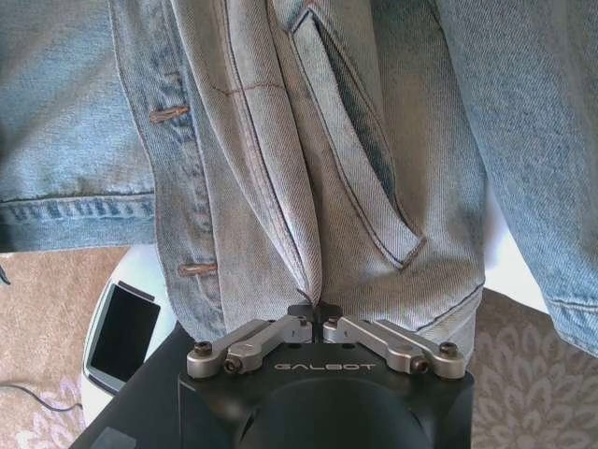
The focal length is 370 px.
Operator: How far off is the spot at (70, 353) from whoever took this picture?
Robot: Looks like 99.6 cm.
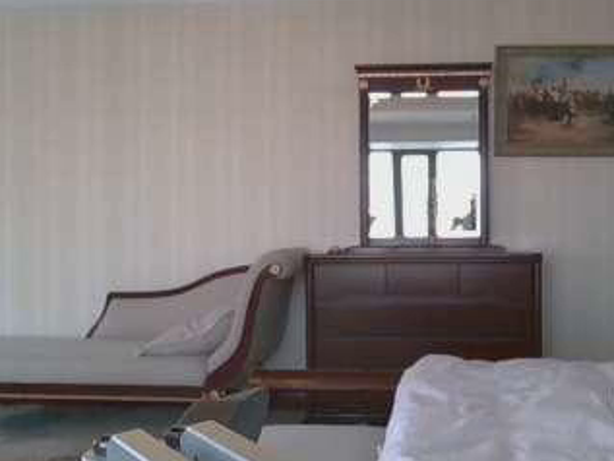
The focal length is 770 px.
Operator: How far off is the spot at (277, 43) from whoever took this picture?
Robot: Looks like 395.3 cm.
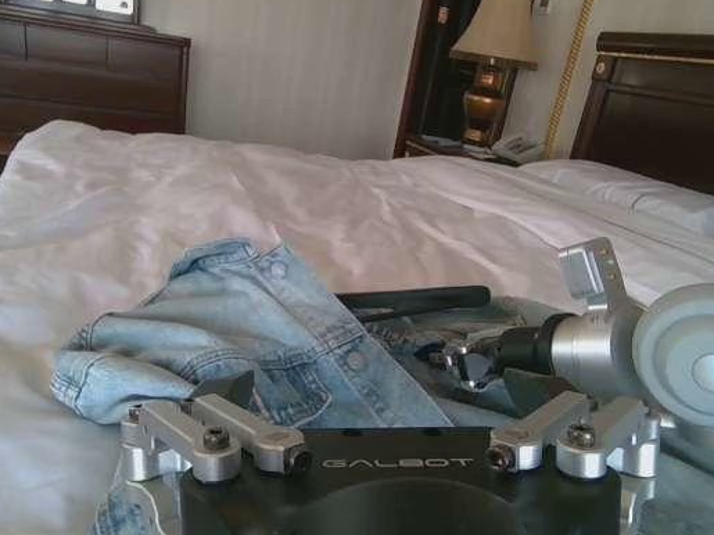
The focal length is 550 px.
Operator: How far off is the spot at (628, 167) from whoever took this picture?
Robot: Looks like 207.5 cm.
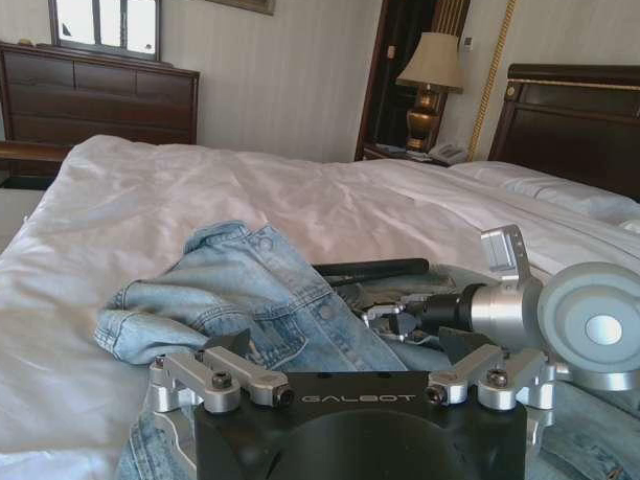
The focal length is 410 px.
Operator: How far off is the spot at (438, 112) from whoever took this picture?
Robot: Looks like 258.9 cm.
